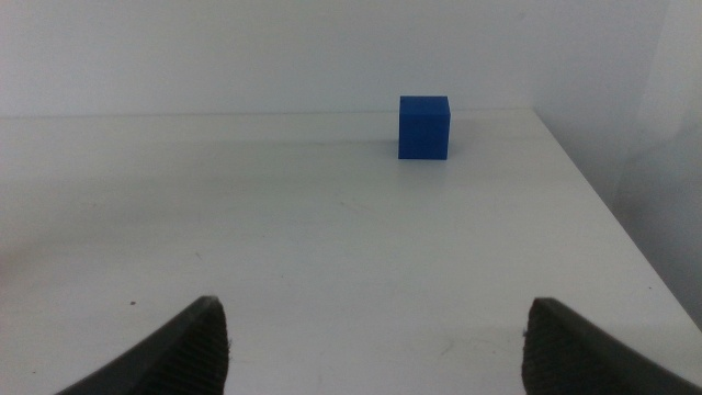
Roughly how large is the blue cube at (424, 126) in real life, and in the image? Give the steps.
Actual size ≈ 6.9 cm
Endpoints: (424, 96), (424, 159)
Apparent size = 159 - 96 = 63 px
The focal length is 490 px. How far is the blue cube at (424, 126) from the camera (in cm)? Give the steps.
Distance = focal length · actual size / apparent size = 490 · 6.9 / 63 = 53.7 cm
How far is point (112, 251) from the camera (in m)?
0.40
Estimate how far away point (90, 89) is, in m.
0.64
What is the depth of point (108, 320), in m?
0.33
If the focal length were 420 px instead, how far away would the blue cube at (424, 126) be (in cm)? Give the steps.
Distance = focal length · actual size / apparent size = 420 · 6.9 / 63 = 46.0 cm
